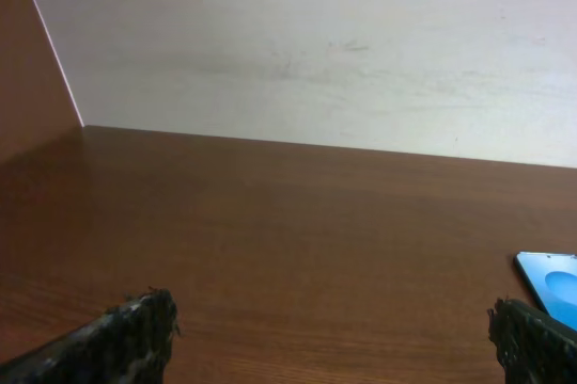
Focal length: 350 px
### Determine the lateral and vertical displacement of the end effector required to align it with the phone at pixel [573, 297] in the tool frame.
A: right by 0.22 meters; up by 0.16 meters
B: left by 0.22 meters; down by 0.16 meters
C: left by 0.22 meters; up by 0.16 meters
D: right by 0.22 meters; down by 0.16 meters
D: right by 0.22 meters; down by 0.16 meters

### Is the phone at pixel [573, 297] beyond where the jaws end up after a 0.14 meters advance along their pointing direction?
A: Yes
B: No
A: Yes

